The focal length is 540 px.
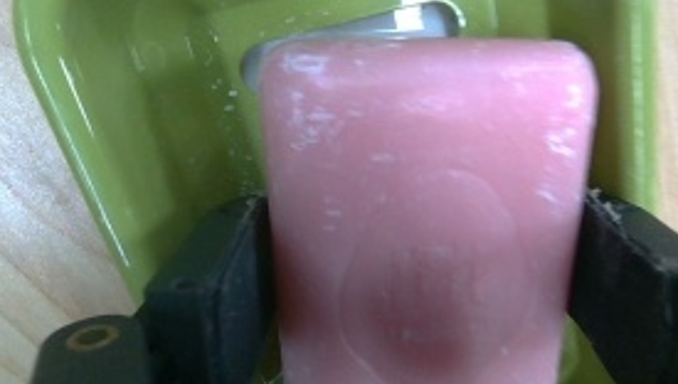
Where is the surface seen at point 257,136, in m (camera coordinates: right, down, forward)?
(-0.016, -0.011, 0.111)

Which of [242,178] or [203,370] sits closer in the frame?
[203,370]

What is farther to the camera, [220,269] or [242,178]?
[242,178]

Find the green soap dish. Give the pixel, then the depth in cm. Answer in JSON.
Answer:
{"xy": [77, 80], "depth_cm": 7.8}

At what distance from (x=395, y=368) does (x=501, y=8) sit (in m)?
0.071

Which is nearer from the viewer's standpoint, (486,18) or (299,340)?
(299,340)

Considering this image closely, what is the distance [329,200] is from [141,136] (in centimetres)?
3.6

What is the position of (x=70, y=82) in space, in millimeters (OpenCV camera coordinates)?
(-36, -15, 77)

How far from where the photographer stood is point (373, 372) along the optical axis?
83 mm

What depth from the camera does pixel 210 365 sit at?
0.069 metres

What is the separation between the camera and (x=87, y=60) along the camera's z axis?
0.263ft

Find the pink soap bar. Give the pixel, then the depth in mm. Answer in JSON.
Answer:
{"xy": [427, 242], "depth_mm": 77}

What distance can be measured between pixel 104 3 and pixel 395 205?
0.171ft

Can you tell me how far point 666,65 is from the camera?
0.115m

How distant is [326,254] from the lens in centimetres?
7.9

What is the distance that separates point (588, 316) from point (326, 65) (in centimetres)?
5.6

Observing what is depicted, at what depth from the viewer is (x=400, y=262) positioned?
0.078 metres

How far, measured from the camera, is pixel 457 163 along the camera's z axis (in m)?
0.073

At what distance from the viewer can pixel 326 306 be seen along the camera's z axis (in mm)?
81
